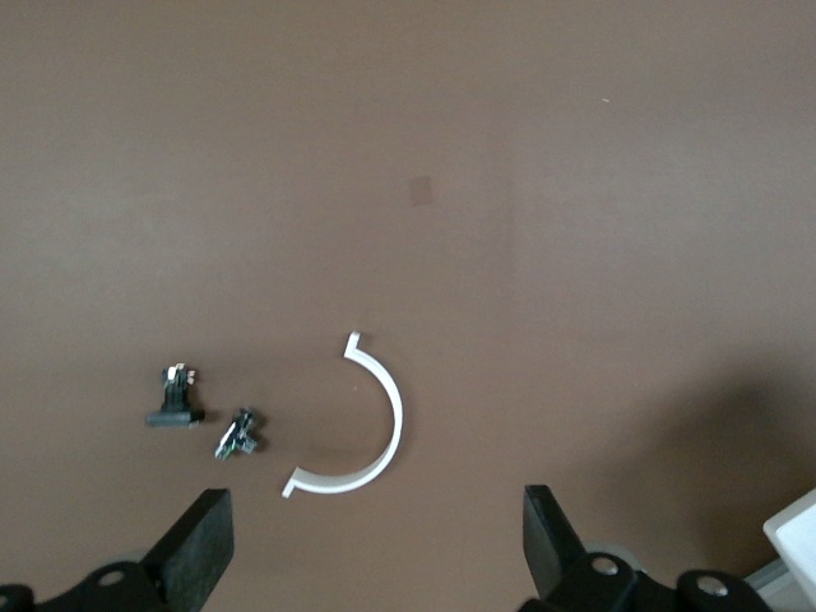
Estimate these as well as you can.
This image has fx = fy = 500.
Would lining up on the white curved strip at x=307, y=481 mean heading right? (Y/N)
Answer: N.
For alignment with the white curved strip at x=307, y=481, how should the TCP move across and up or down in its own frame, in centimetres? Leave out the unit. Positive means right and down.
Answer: [-10.4, 15.5]
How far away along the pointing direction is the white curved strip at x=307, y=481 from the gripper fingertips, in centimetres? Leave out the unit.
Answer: 36.0
